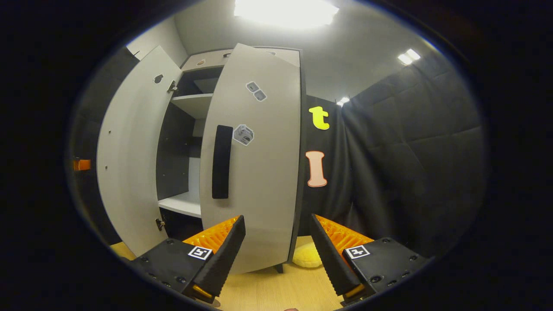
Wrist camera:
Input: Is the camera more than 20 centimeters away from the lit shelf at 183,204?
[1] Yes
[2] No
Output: 1
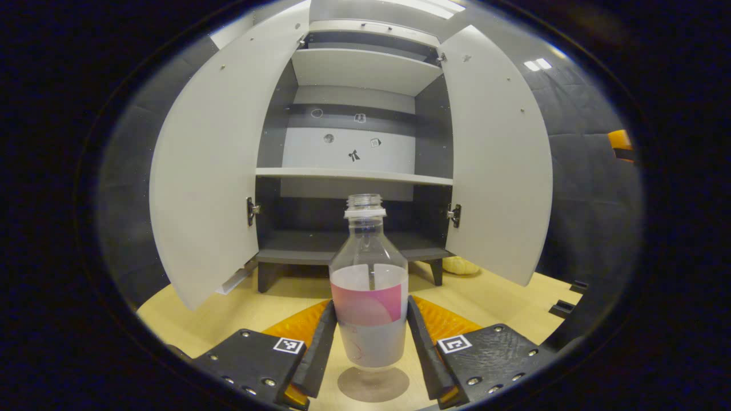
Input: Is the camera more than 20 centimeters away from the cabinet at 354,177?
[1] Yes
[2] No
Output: 1
